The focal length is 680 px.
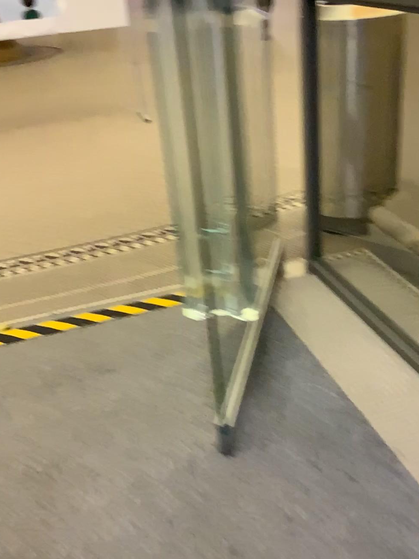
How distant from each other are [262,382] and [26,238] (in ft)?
6.10

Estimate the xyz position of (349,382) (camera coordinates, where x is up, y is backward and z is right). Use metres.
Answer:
(-0.34, -2.19, 0.46)

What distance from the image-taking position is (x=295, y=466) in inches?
73.7

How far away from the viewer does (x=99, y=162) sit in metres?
4.74

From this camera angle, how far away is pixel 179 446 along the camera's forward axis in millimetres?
1998

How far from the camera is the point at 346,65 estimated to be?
2.95m

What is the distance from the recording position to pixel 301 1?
250cm

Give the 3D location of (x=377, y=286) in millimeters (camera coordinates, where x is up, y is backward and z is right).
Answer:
(-30, -2761, 693)

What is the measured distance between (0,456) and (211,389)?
0.68 meters

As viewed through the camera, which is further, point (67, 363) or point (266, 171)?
point (266, 171)

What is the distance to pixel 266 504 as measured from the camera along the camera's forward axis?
1755 millimetres

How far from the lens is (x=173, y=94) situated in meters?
1.64

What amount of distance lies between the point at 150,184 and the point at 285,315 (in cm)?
184

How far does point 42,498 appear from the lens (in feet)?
6.15

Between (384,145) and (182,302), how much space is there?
110 centimetres

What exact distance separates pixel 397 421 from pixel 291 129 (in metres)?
1.51

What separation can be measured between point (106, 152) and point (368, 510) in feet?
12.4

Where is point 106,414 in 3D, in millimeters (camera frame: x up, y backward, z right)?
(-431, -2176, -329)

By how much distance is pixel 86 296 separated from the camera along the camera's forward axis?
2.94 meters
